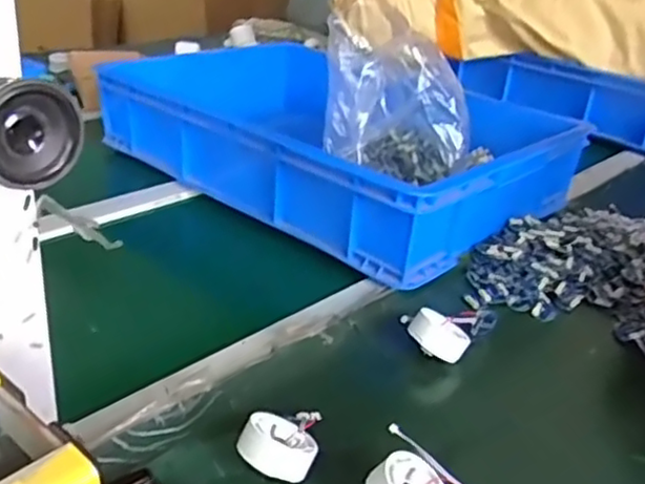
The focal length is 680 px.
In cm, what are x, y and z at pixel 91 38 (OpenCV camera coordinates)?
(-84.5, -74.3, 252.0)

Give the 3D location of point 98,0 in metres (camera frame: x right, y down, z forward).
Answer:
(-0.807, -0.864, 2.482)

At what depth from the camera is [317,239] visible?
797 mm

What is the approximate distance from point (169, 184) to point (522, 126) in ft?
1.709

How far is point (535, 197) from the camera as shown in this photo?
2.900 feet

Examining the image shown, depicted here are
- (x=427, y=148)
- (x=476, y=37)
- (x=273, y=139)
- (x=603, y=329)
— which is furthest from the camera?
(x=476, y=37)

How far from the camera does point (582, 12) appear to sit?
4.126 feet

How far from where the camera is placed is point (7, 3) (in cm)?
33.1

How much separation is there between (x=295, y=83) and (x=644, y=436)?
0.893 m

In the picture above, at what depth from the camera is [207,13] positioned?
236.5 cm

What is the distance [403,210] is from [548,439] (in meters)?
0.253

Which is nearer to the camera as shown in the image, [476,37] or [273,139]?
[273,139]

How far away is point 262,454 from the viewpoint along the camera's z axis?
0.467 metres

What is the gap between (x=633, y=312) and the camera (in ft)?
2.457

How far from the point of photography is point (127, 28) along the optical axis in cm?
259.0

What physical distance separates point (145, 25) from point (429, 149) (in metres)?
1.941

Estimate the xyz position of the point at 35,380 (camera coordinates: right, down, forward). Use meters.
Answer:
(-0.183, 0.088, 0.423)

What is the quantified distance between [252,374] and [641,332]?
1.365ft

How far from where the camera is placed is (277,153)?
795mm

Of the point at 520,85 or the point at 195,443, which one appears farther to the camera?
the point at 520,85

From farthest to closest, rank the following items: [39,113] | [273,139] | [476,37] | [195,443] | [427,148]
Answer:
[476,37] → [427,148] → [273,139] → [195,443] → [39,113]

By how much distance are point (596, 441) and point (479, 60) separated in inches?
38.00

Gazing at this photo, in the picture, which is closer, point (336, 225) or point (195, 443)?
point (195, 443)
